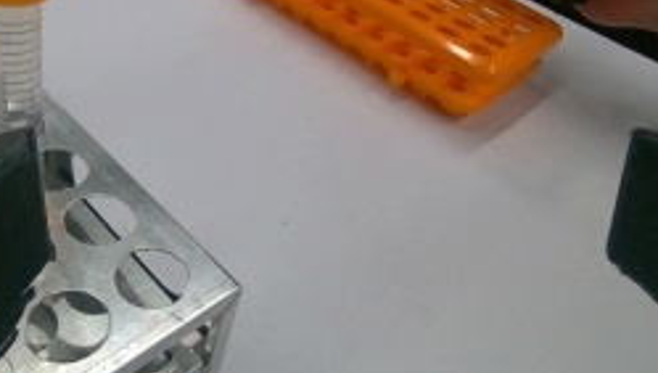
Q1. Give me the depth of the spot at <492, 324>.
[A] 0.086 metres
[B] 0.152 metres
[C] 0.269 metres
[D] 0.474 metres
A1. C

Q2. Taking the spot at <120, 366> as the closer one, how much farther is the spot at <281, 350>?
[A] 0.101 metres
[B] 0.060 metres
A2. A

Q3. Pick the nearer of the spot at <117, 300> and the spot at <498, 300>.
[A] the spot at <117, 300>
[B] the spot at <498, 300>
A3. A

Q4. For this image, determine the depth of the spot at <529, 33>.
[A] 0.211 metres
[B] 0.397 metres
A4. B

Q5. Say the depth of the spot at <329, 244>.
[A] 0.273 metres
[B] 0.556 metres
[C] 0.389 metres
A5. A

